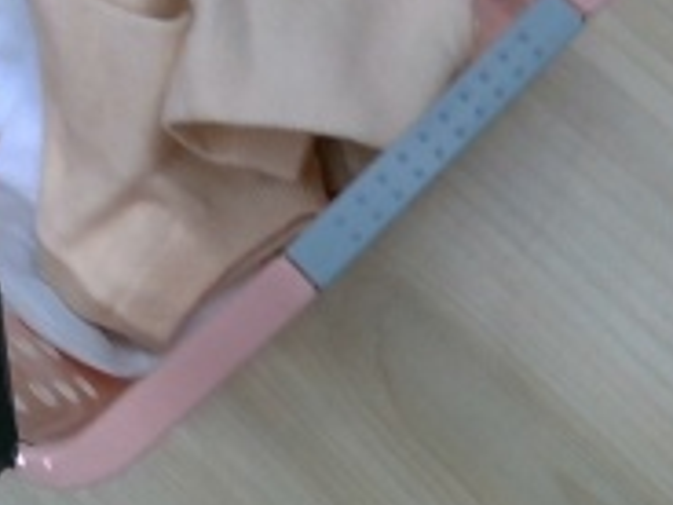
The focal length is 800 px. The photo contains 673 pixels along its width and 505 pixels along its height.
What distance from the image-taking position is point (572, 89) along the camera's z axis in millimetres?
250

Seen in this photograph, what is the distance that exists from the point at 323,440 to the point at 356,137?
0.313 feet

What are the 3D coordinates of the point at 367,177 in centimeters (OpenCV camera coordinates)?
(0.6, -1.5, 15.8)

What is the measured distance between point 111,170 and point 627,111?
157mm

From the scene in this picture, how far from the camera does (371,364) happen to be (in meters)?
0.23

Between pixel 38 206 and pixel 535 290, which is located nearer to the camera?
pixel 38 206

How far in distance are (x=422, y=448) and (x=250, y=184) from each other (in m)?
0.09

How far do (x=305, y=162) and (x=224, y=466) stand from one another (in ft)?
0.30

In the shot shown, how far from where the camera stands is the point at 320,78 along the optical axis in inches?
7.12

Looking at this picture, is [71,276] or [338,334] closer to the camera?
[71,276]

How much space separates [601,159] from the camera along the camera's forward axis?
24.7 cm

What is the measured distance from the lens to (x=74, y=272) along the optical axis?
213 mm

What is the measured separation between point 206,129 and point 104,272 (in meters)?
0.05

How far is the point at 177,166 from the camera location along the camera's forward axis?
207 mm

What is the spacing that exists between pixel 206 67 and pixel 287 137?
2.6 centimetres

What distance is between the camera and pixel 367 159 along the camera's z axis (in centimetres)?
19.0

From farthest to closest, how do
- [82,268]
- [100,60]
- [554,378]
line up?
[554,378] > [82,268] > [100,60]

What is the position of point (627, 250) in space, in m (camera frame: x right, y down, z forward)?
(0.088, -0.001, 0.242)

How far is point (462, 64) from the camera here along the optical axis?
0.20m

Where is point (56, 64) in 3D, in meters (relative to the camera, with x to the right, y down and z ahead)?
(-0.070, -0.047, 0.196)

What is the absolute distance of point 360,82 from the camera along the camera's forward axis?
0.18m

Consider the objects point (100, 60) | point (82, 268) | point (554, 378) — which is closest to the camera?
point (100, 60)
